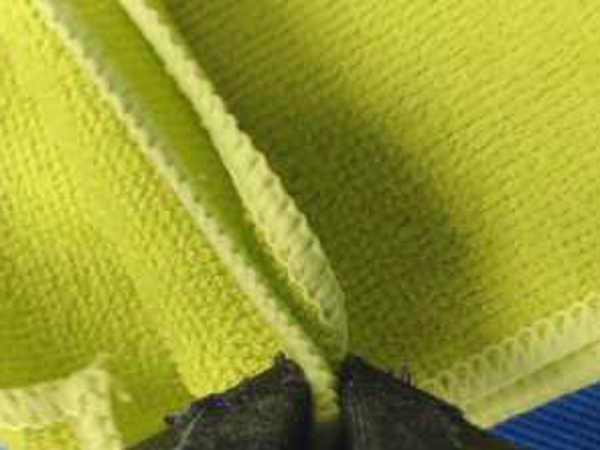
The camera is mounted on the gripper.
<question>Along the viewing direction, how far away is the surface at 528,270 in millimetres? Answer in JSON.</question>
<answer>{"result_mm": 168}</answer>
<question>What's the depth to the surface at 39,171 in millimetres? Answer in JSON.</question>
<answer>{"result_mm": 177}</answer>
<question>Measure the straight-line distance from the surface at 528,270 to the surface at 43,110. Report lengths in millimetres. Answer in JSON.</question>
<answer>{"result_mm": 66}</answer>
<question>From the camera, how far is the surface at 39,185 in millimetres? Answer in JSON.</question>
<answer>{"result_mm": 177}</answer>
